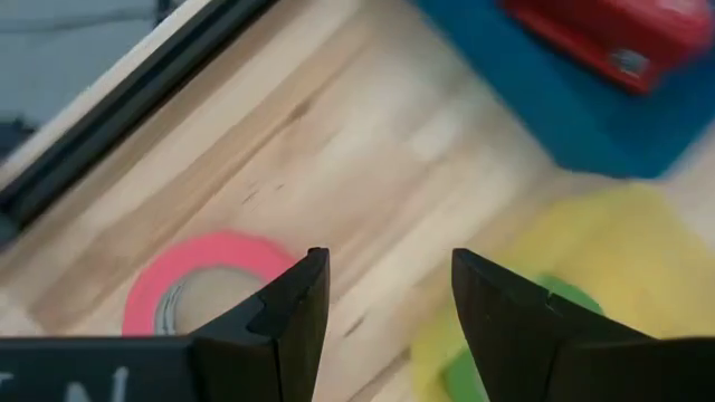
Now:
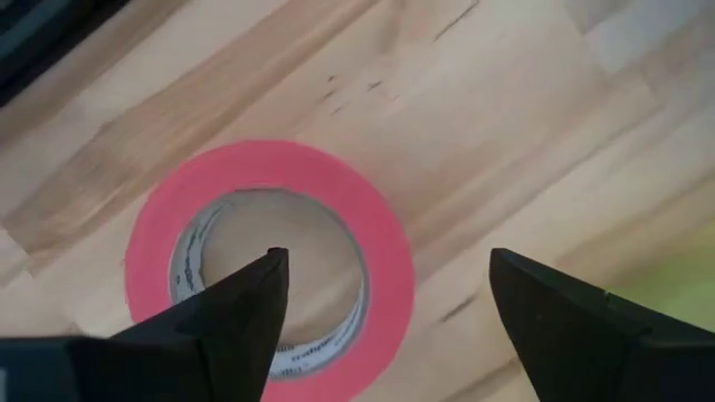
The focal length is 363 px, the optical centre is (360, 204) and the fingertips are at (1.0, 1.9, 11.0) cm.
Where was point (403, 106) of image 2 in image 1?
[300, 198]
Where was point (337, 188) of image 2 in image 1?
[259, 259]
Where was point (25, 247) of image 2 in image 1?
[42, 326]
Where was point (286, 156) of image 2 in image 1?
[223, 245]
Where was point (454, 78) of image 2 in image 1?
[330, 177]
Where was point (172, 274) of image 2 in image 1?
[155, 330]
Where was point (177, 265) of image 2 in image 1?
[157, 323]
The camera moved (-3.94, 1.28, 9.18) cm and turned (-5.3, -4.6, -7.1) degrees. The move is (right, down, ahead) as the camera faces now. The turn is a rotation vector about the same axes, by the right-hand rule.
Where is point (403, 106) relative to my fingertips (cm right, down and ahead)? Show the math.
In image 1: (300, 198)
Lens distortion: small
Without the rotation = (300, 198) rotated by (5.3, 4.6, 7.1) degrees = (333, 159)
Shift in x = 333 - 403 = -70 px
Pixels from centre = 333 - 360 = -27 px
Depth = (focal length × move right - pixels from centre × move ahead) / shift = (363 × (-3.94) - (-27) × 9.18) / (-70) = (-1430.22 - (-247.86)) / (-70) = -1182.36 / (-70) = 16.9 cm
Right of the camera = (x - centre x) × depth / focal length = (403 - 360) × 16.9 / 363 = 2.0 cm
Down from the camera = (y - centre y) × depth / focal length = (106 - 204) × 16.9 / 363 = -4.6 cm
From the fingertips = (right, down, depth) - fingertips = (2.0, -4.6, 16.9) - (1.0, 1.9, 11.0) = (1.0, -6.5, 5.9) cm
Between the fingers? no
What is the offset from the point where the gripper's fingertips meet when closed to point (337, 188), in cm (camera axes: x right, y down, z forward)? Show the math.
In image 1: (259, 259)
Lens distortion: small
Without the rotation = (259, 259) rotated by (5.3, 4.6, 7.1) degrees = (287, 214)
Shift in x = 287 - 337 = -50 px
Pixels from centre = 287 - 360 = -73 px
Depth = (focal length × move right - pixels from centre × move ahead) / shift = (363 × (-3.94) - (-73) × 9.18) / (-50) = (-1430.22 - (-670.14)) / (-50) = -760.08 / (-50) = 15.2 cm
Right of the camera = (x - centre x) × depth / focal length = (337 - 360) × 15.2 / 363 = -1.0 cm
Down from the camera = (y - centre y) × depth / focal length = (188 - 204) × 15.2 / 363 = -0.7 cm
From the fingertips = (right, down, depth) - fingertips = (-1.0, -0.7, 15.2) - (1.0, 1.9, 11.0) = (-2.0, -2.6, 4.2) cm
Between the fingers? no
